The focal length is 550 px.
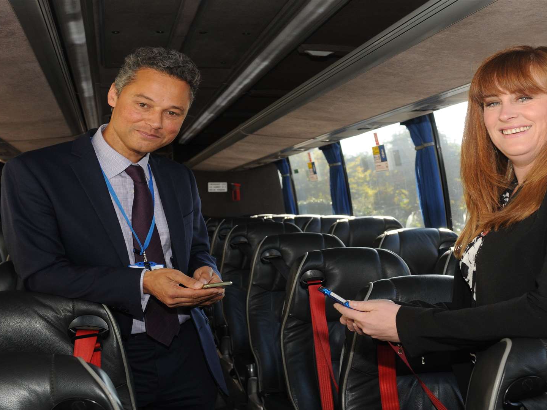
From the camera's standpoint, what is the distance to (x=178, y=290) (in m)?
1.80

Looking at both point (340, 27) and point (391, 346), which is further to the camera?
point (340, 27)

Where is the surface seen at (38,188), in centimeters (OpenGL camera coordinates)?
(-78, 5, -188)

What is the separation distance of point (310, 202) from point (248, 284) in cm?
1074

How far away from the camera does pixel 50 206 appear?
74.8 inches

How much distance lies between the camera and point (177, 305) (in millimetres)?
1861

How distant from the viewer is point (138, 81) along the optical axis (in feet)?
6.70

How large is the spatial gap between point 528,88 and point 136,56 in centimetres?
135

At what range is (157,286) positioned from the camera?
6.02ft

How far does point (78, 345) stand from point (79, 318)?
9cm

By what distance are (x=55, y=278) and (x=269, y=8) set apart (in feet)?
15.3

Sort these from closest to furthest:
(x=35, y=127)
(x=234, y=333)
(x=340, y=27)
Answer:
1. (x=234, y=333)
2. (x=340, y=27)
3. (x=35, y=127)

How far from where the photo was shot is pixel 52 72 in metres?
5.39

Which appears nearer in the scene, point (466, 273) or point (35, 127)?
point (466, 273)

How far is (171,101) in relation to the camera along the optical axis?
2.05 metres

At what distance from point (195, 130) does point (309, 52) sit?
628 cm

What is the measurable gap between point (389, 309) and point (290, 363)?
2.12 m

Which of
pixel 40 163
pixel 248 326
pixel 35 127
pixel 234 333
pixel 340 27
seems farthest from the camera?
pixel 35 127

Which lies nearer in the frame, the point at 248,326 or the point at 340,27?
the point at 248,326

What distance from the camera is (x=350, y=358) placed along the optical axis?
7.11 feet

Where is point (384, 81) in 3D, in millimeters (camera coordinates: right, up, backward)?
(1090, 1209, -5349)

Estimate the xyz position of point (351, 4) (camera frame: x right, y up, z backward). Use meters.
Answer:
(0.86, 2.20, -6.01)

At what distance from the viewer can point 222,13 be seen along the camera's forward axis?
6.13 m
